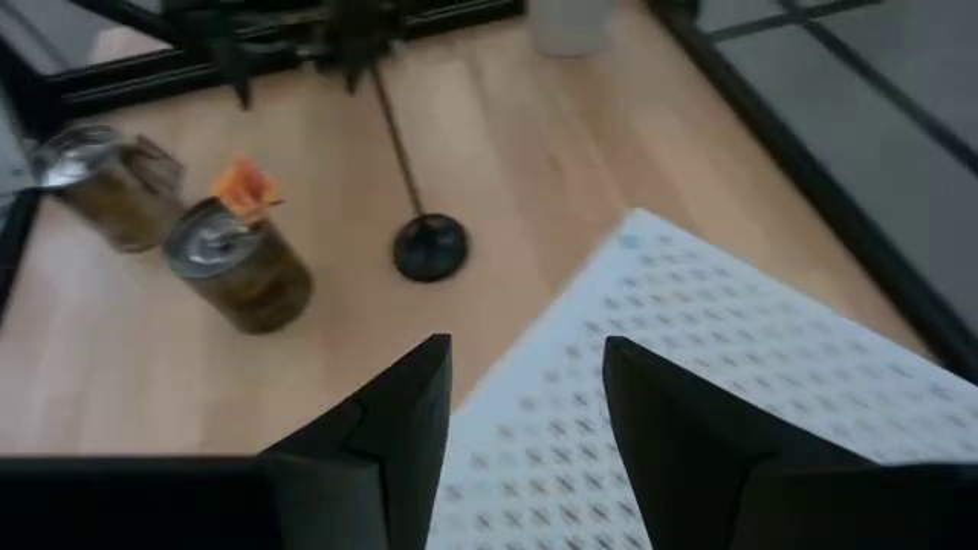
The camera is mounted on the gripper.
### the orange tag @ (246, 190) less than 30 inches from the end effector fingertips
yes

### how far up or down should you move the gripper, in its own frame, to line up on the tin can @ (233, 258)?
It's 5.5 centimeters down in the gripper's frame.

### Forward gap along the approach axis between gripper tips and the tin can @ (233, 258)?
I'd say 22.4 centimeters.

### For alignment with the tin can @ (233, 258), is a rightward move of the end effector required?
no

